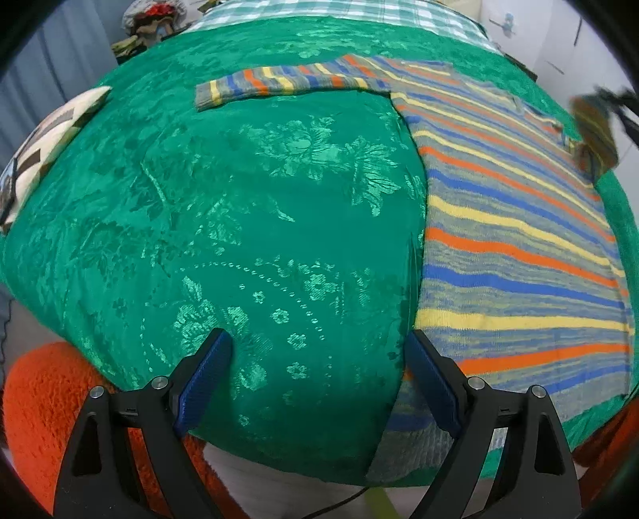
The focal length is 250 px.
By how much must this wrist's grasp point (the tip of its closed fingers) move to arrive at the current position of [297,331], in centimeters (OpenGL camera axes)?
(-1.0, -0.1, 0.2)

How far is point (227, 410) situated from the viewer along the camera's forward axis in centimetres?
10.9

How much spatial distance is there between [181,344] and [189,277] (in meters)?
0.042

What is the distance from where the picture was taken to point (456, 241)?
143 mm

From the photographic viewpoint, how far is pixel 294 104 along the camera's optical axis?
0.224 m

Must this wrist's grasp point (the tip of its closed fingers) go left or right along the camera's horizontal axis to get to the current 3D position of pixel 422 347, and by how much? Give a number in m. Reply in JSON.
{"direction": "right", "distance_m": 0.049}

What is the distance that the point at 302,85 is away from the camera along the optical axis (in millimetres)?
239

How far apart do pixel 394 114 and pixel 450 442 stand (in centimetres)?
28.5

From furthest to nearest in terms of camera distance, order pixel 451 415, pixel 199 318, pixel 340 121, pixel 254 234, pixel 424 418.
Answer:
pixel 340 121, pixel 254 234, pixel 199 318, pixel 424 418, pixel 451 415

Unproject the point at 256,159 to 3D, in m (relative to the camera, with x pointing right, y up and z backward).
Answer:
(-0.049, 0.085, -0.185)

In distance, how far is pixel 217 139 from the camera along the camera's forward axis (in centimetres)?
20.0

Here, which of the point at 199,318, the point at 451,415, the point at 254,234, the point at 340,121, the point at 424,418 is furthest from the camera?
the point at 340,121

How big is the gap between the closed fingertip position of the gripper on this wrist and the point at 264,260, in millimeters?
51

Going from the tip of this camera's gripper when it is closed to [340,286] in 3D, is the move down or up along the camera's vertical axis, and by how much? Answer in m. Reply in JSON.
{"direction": "up", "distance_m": 0.022}

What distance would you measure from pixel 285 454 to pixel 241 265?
11.3 centimetres

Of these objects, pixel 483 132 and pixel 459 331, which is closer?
pixel 459 331

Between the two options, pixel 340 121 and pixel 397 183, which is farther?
pixel 340 121

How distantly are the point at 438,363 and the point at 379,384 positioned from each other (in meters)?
0.041

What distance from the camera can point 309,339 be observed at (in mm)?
127

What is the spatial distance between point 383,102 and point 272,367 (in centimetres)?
28.0

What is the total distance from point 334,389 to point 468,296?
95mm

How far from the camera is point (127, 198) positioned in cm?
17.2

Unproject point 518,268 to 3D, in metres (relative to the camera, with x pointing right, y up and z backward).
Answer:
(0.146, -0.003, -0.134)

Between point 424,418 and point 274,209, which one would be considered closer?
point 424,418

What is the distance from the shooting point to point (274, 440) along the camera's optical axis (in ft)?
0.339

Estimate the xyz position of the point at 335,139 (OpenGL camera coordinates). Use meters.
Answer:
(0.017, 0.107, -0.195)

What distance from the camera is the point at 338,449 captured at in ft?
0.334
